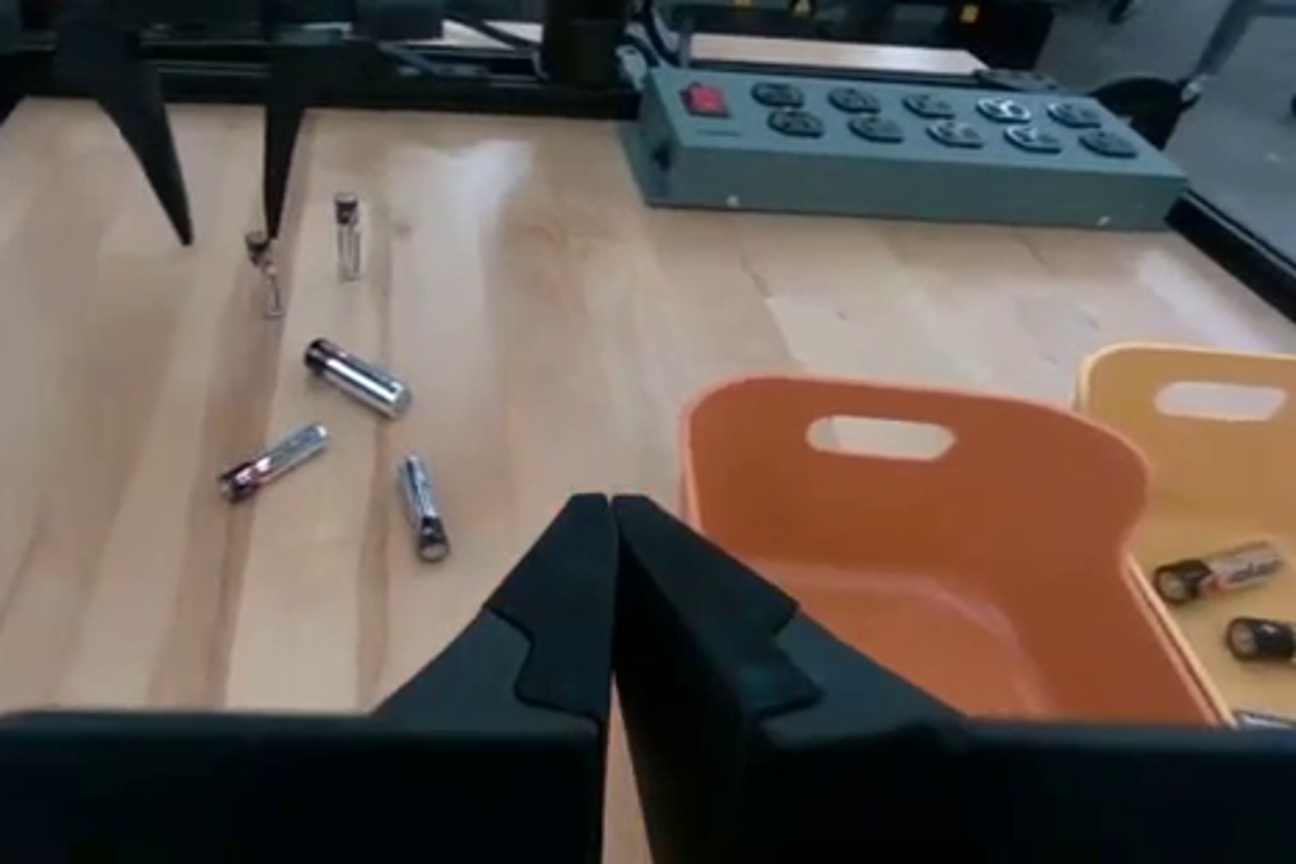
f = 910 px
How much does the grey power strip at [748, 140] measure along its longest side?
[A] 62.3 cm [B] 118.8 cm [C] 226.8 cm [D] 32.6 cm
D

